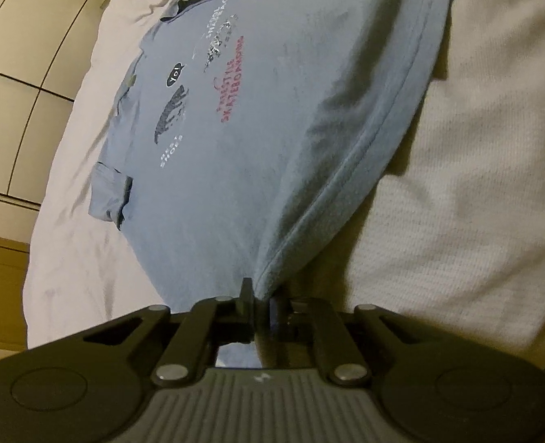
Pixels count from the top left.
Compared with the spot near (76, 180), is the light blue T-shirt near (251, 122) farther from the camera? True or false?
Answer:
False
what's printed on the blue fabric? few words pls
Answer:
dark, red and white lettering
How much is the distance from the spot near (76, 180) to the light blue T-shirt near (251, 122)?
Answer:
Straight line: 56.0 centimetres.
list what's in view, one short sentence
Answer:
A blue garment with printing on it, a pale beige cloth under it, and a black gripper at the bottom edge.
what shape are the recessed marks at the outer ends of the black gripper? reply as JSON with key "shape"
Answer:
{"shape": "oval"}
